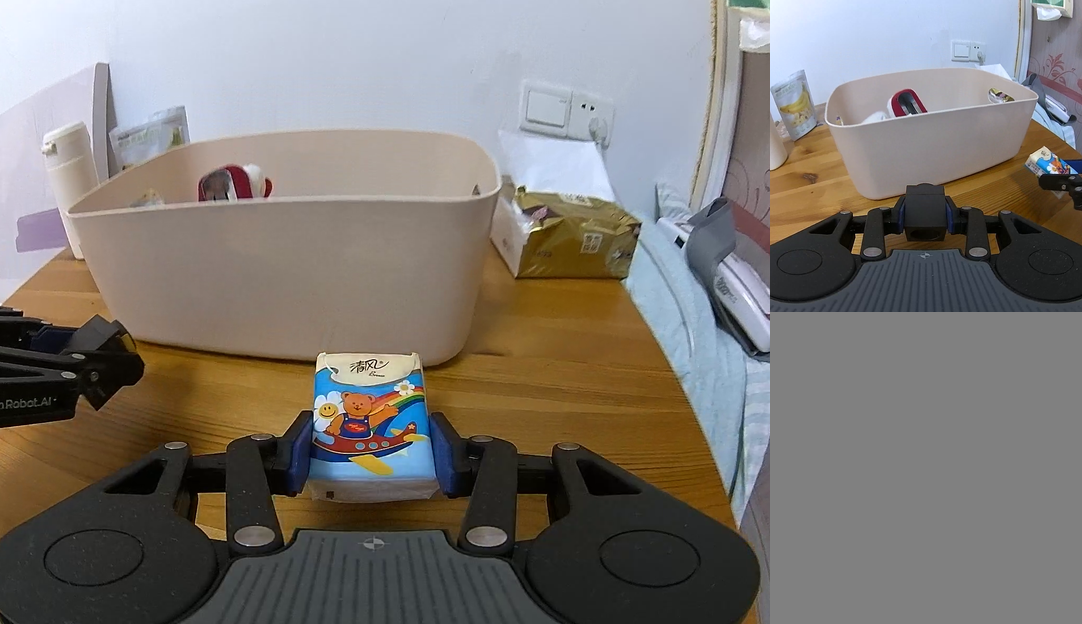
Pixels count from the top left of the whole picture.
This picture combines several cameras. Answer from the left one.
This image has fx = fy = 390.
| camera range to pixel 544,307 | 31.9 cm |
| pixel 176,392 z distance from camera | 23.5 cm |
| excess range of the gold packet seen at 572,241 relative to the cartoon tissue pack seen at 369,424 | 19.8 cm |
